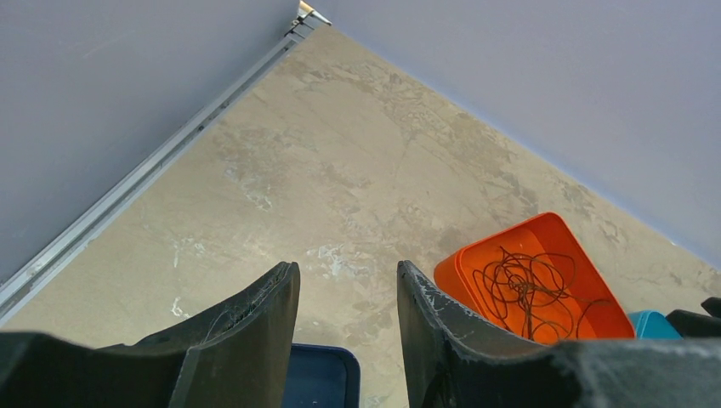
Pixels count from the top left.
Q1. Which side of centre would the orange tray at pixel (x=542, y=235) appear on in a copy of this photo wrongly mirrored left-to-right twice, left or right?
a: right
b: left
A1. a: right

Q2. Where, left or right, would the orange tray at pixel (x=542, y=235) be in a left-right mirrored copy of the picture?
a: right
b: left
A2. b: left

